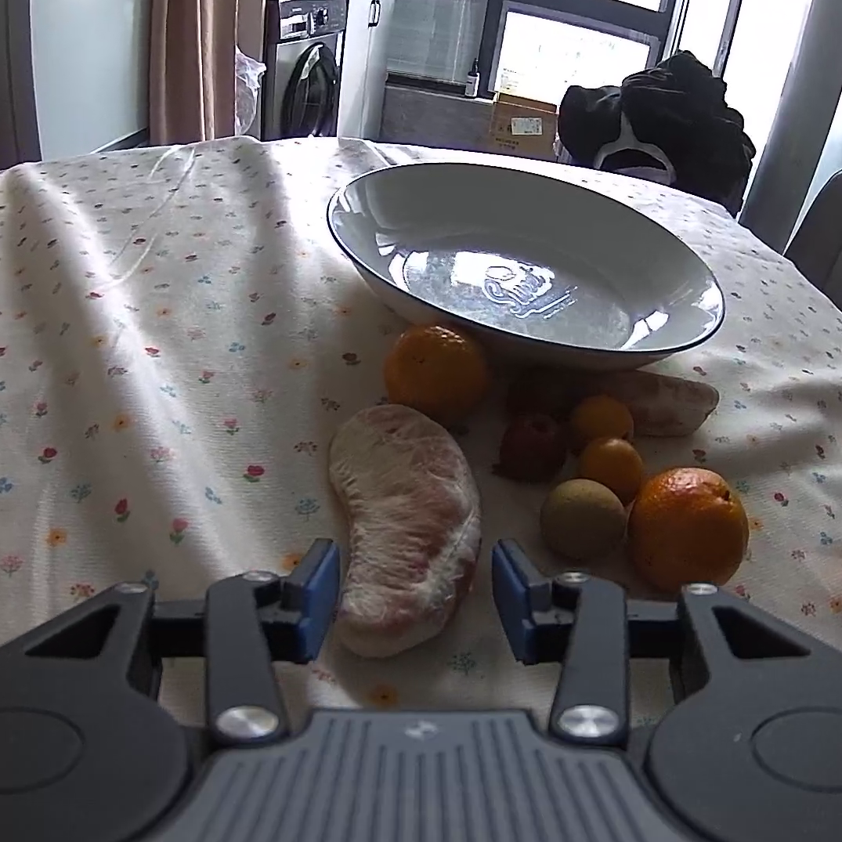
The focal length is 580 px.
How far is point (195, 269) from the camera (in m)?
0.287
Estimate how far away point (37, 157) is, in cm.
73.7
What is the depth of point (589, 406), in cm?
21.5
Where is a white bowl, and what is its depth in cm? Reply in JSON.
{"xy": [545, 266], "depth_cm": 32.9}
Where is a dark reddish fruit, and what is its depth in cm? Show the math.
Pixel: (533, 446)
Opposite edges: (524, 481), (543, 414)
Size in the image = √((543 − 524)² + (481 − 414)²) = 70 px
True size ≈ 2.5 cm
Depth = focal length × true size / size in the image = 580 × 2.5 / 70 = 20.7 cm
